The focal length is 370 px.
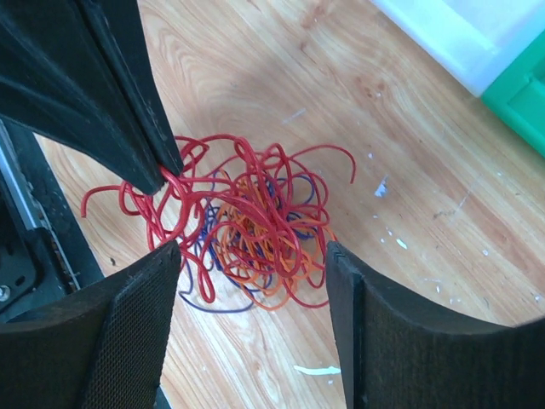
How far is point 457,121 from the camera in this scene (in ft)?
0.892

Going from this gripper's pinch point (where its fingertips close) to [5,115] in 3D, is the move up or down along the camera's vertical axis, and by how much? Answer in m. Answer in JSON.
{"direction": "up", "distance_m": 0.049}

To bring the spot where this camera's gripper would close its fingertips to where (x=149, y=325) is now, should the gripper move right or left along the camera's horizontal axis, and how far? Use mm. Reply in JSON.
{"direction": "left", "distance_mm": 29}

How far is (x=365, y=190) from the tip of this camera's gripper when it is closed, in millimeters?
153

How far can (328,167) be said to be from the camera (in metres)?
0.288

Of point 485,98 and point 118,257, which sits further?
point 118,257

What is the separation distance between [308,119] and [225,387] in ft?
0.711

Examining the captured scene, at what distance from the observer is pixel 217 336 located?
0.279 meters

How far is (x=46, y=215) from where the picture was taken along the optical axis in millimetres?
355

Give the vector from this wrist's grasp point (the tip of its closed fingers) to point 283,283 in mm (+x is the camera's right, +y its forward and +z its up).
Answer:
(16, 110, -37)

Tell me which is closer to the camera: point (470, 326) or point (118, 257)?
point (470, 326)

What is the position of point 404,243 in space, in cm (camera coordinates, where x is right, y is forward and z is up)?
(9.4, 26.2, -2.8)

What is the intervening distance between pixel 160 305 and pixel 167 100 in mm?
262

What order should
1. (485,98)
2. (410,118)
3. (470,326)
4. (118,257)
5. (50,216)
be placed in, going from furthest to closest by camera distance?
(50,216)
(118,257)
(410,118)
(485,98)
(470,326)

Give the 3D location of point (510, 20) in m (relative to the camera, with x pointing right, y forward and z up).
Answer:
(0.181, 0.277, 0.140)

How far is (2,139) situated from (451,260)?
0.442 metres

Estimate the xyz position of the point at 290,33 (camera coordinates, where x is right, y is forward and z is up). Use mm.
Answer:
(16, 322, 151)

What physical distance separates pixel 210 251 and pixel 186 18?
233mm

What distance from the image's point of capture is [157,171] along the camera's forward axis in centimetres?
13.4

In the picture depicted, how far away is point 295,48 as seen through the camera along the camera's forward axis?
1.044 ft

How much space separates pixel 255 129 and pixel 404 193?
132 millimetres

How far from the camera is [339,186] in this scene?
282mm

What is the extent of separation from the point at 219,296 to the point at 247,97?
17.0 cm

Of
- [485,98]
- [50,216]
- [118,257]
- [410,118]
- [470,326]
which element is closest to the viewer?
[470,326]

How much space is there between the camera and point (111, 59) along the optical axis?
0.105 meters

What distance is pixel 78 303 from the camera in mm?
83

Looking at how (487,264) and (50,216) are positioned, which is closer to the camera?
(487,264)
